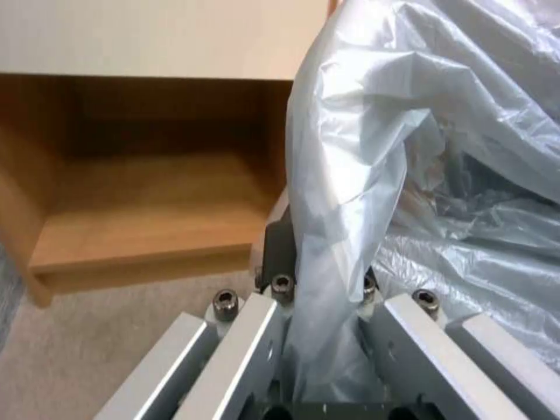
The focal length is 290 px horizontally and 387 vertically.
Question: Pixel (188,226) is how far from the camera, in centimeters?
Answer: roughly 47.4 centimeters

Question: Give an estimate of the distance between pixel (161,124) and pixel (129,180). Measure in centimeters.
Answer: roughly 14.9 centimeters

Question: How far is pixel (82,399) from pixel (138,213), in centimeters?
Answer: roughly 21.2 centimeters

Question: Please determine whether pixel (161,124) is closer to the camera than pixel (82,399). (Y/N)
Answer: N

